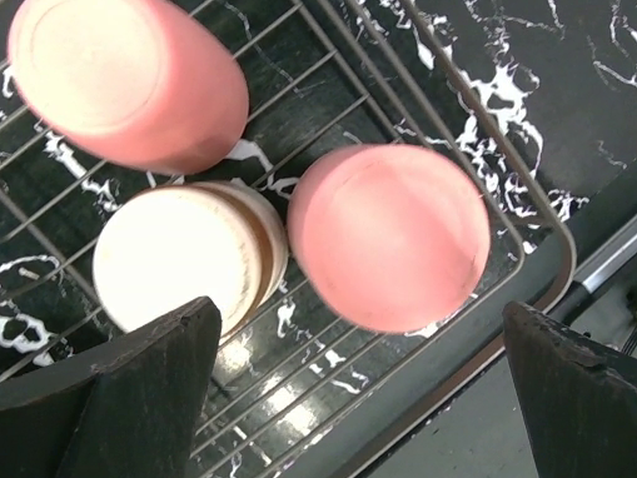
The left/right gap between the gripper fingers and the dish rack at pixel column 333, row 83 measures 0.021 m to the left.
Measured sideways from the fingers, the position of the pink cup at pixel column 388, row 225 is 0.008 m to the right.
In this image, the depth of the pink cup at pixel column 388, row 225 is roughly 0.151 m.
